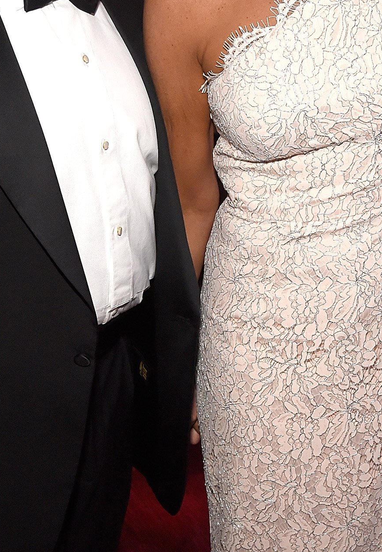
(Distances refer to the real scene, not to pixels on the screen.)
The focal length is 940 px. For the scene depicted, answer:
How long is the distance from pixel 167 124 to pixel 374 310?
0.50 m

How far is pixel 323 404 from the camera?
5.44 ft

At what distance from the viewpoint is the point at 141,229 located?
1547 millimetres

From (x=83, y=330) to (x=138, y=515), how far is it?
75.9 inches

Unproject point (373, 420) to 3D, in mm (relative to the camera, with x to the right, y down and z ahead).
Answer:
(317, 251, 1670)

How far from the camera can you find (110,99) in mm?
1525

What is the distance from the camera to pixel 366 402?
1.66 m

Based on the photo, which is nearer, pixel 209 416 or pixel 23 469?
pixel 23 469

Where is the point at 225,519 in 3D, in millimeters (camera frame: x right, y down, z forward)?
(63, 455, 1775)

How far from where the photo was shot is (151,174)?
1.59 meters

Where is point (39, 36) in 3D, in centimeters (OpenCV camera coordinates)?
(-24, -37, 144)

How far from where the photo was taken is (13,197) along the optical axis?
1.32 metres

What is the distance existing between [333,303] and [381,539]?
1.53ft

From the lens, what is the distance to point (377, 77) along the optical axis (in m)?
1.56

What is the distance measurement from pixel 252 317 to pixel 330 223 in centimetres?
21

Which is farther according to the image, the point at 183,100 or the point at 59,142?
the point at 183,100

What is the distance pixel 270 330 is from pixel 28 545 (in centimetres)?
54

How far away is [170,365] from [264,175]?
0.38 m

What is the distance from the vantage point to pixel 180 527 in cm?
310

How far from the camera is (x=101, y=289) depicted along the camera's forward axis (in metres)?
1.49
